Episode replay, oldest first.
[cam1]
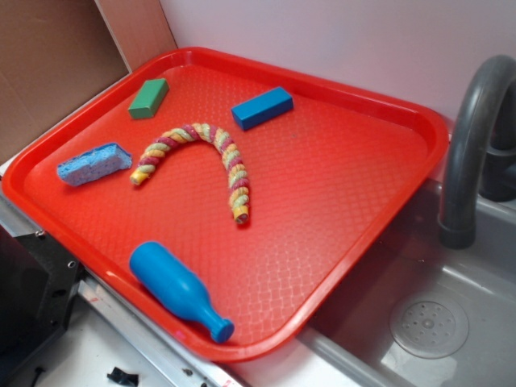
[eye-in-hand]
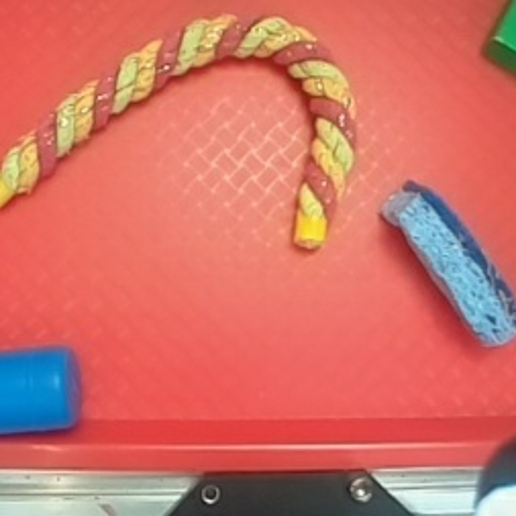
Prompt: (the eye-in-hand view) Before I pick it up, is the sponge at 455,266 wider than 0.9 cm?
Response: Yes.

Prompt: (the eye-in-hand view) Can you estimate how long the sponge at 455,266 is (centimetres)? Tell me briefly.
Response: Somewhere around 7.4 cm.

